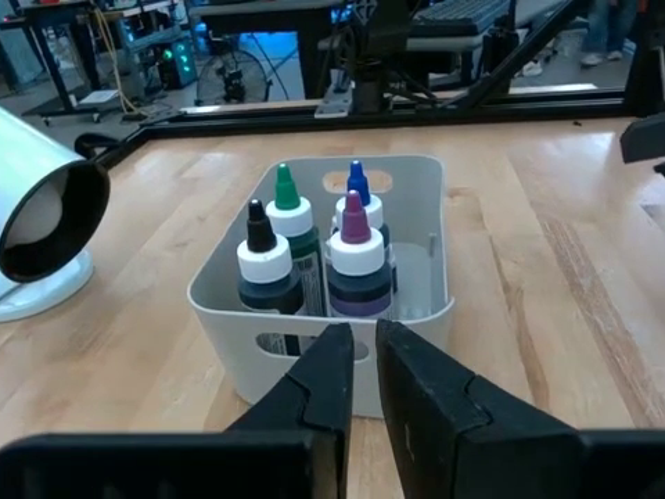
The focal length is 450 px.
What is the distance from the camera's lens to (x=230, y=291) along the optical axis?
0.282m

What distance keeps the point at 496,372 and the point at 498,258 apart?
4.98 inches

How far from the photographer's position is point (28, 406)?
0.287 m

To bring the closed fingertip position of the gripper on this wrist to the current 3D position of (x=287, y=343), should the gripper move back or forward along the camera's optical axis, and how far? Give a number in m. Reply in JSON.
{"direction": "forward", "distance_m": 0.126}

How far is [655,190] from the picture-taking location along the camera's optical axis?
0.454m

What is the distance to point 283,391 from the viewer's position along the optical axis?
0.229 ft

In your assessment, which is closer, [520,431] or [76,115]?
[520,431]

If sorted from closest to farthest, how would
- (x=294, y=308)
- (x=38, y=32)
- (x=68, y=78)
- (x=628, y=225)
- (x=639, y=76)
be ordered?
(x=294, y=308) → (x=628, y=225) → (x=639, y=76) → (x=38, y=32) → (x=68, y=78)

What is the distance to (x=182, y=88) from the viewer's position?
171.62 inches

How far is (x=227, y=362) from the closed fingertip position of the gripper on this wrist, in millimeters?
162

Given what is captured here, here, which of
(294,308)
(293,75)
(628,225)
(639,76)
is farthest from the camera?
(293,75)

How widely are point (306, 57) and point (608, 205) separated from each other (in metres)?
0.847

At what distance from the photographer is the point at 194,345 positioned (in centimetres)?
32.3

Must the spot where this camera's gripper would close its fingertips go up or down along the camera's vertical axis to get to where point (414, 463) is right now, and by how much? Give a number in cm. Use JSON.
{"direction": "down", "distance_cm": 1.7}

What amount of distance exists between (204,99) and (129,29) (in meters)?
1.594

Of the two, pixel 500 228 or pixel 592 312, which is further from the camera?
pixel 500 228

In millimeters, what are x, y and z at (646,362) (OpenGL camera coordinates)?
(193, -70, -280)

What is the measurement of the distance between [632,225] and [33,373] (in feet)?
1.651

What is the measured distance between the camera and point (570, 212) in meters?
0.433

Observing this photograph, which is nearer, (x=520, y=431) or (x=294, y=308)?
(x=520, y=431)

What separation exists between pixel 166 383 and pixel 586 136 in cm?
57.1

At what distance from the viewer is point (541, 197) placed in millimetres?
462

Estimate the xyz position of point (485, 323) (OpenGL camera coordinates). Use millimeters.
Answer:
(108, -52, -320)

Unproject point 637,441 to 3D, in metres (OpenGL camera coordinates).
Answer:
(0.024, -0.015, -0.036)

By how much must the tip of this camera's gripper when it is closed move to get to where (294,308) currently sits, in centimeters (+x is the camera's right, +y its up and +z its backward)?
(-2.8, -1.2, -13.5)

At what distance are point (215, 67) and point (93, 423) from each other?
360.9 centimetres

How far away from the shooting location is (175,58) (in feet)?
14.020
